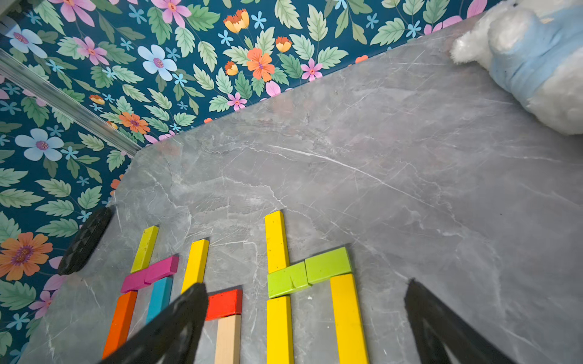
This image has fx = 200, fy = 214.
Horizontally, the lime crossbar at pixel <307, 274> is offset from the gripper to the right.
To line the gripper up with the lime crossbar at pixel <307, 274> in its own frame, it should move 1.0 centimeters to the right and 14.5 centimeters down.
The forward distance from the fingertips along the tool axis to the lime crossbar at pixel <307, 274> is 13.2 centimeters.
